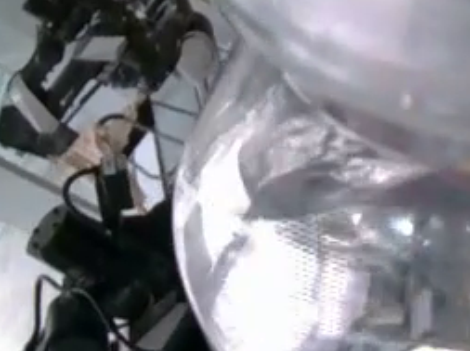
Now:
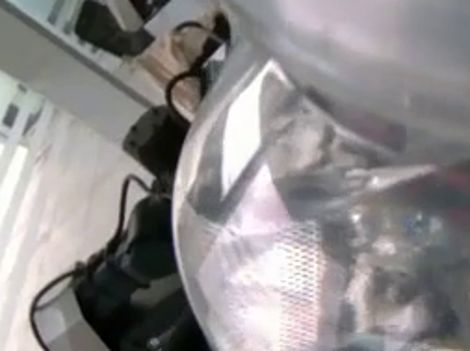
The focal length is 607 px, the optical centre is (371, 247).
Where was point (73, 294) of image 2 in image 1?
out of view
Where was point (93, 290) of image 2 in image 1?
out of view
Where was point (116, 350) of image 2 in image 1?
out of view
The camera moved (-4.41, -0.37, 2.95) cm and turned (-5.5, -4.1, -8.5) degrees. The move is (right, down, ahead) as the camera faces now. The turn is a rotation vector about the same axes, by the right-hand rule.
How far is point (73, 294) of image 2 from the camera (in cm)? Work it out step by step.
Same point in image 1: out of view, so can't triangulate
Depth ≈ 65.4 cm
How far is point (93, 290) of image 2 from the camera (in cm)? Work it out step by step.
Same point in image 1: out of view, so can't triangulate
Depth ≈ 64.4 cm
